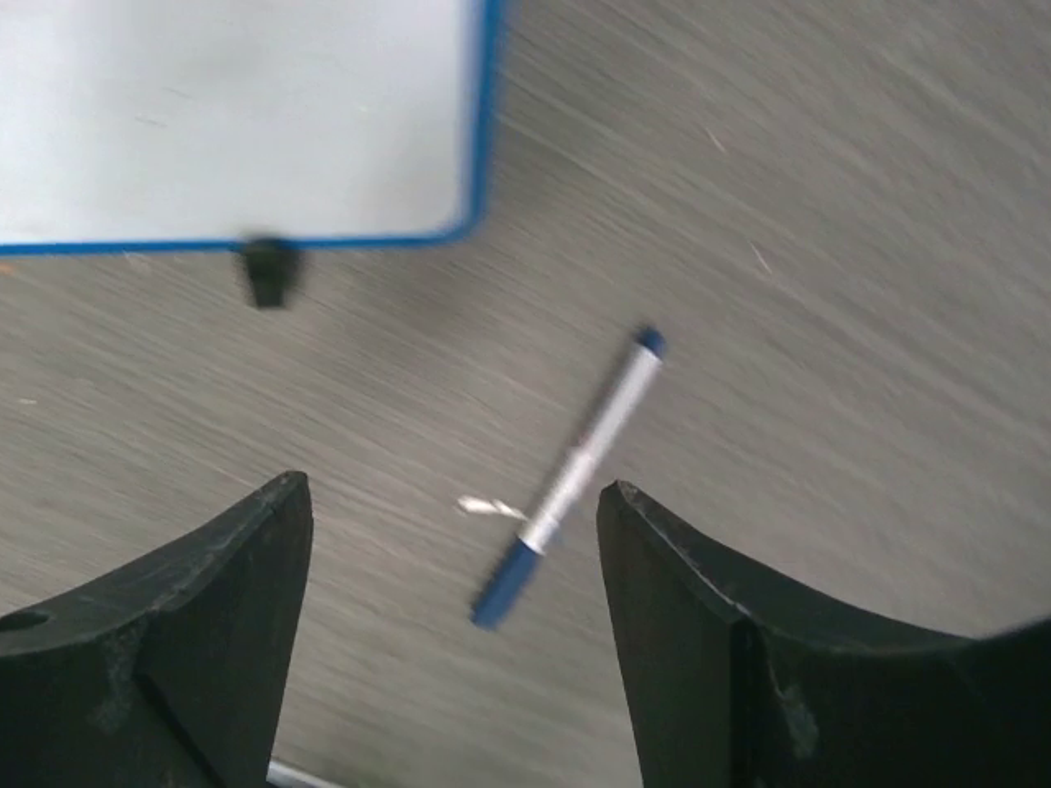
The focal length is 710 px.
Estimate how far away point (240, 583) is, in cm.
10.1
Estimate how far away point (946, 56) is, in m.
0.259
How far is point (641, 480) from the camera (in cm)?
29.7
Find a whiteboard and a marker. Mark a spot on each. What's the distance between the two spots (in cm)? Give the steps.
Whiteboard: pixel (9, 127), depth ≈ 18.2 cm
Marker: pixel (498, 598), depth ≈ 30.3 cm
Offset in the image plane ≈ 20.3 cm
Depth offset = 30.3 − 18.2 = 12.1 cm
Total distance = √(offset in the image plane² + depth offset²) = √(20.3² + 12.1²) = 23.6 cm
